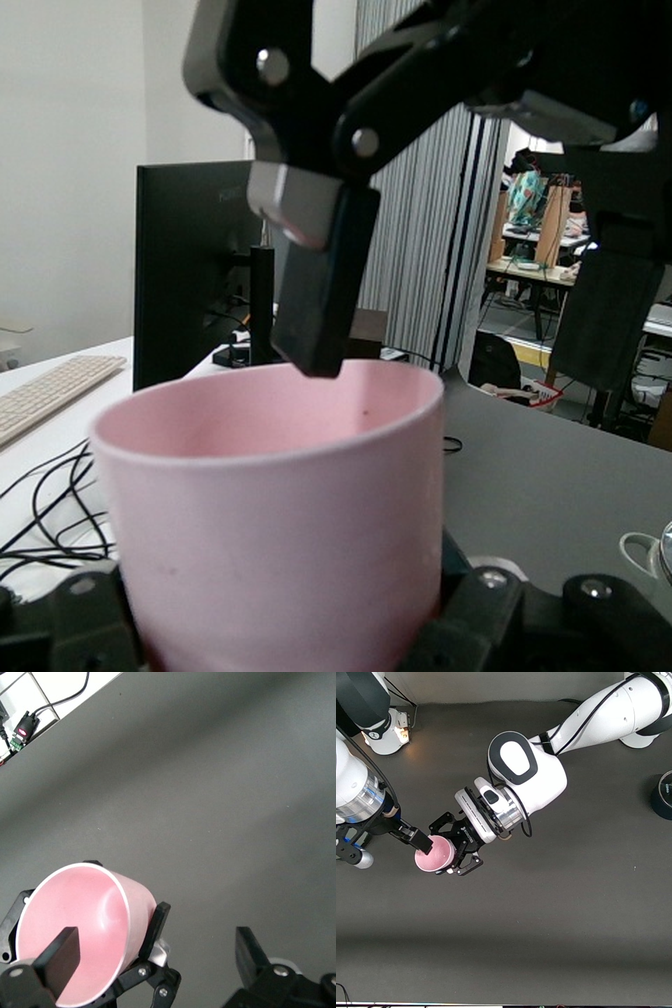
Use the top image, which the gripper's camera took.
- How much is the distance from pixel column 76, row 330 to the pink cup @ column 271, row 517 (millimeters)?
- Approximately 2620 millimetres
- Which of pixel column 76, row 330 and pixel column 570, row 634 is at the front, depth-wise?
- Pixel column 570, row 634
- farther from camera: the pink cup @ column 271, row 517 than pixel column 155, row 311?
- No
